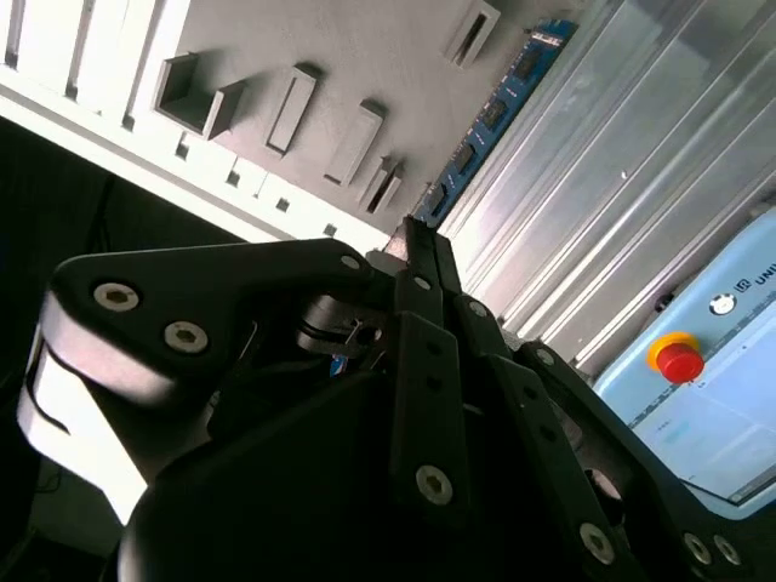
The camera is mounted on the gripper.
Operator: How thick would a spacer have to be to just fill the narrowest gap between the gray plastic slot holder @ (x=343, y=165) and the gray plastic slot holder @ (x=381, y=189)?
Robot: ~1 centimeter
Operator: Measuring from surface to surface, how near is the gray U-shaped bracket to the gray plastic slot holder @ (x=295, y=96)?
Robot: ~2 centimeters
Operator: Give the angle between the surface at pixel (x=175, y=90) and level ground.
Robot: ~88 deg
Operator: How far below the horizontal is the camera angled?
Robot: ~59 deg
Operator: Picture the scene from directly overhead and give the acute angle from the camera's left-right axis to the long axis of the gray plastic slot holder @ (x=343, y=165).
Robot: ~60 deg
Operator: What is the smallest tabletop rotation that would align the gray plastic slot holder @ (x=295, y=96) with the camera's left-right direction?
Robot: ~62 deg
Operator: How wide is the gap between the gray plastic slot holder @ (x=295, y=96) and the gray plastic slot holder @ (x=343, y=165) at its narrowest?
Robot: ~3 centimeters
